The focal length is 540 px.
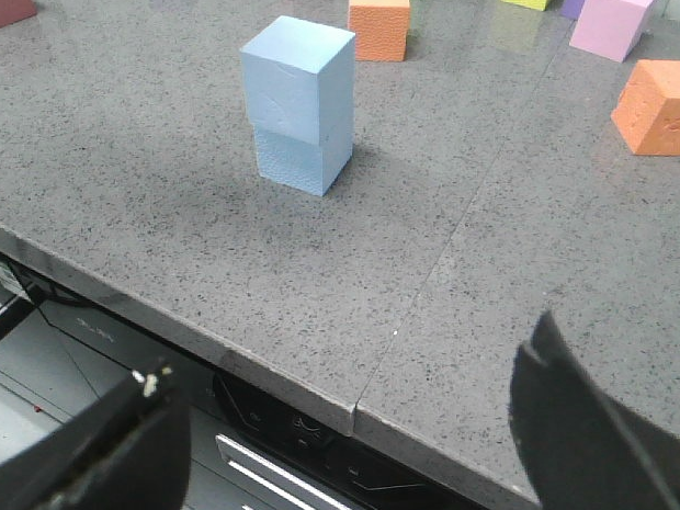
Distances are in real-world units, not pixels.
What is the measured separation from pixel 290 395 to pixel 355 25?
0.382 meters

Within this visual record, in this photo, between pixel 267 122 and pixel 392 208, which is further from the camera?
pixel 392 208

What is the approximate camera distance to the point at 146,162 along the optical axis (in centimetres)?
46.1

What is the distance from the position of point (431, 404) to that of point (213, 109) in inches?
13.58

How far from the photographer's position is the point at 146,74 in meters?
0.550

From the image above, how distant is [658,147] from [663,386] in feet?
0.776

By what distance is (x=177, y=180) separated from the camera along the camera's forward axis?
448mm

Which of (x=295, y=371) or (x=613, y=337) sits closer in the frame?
(x=295, y=371)

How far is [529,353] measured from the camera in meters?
0.108

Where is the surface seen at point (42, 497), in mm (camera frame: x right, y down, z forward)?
(-37, 30, 68)

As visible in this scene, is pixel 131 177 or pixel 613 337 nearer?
pixel 613 337

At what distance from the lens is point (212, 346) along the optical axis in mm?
360

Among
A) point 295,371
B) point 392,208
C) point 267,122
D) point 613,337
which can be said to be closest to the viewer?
point 295,371

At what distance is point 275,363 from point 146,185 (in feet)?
0.658

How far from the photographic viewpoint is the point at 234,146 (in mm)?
479

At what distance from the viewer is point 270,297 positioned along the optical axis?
1.223 feet

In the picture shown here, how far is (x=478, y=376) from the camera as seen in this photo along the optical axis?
0.338 metres

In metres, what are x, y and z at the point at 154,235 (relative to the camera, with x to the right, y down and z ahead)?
(-0.140, -0.015, 0.407)

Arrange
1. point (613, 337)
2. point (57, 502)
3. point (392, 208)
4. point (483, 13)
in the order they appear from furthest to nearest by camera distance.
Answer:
point (483, 13) > point (392, 208) > point (613, 337) > point (57, 502)

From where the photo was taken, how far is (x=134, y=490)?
9.2 centimetres

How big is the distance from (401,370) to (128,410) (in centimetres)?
26.4

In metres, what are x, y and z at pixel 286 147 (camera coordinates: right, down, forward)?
(-0.041, -0.083, 0.415)

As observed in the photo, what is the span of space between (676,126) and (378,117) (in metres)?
0.253
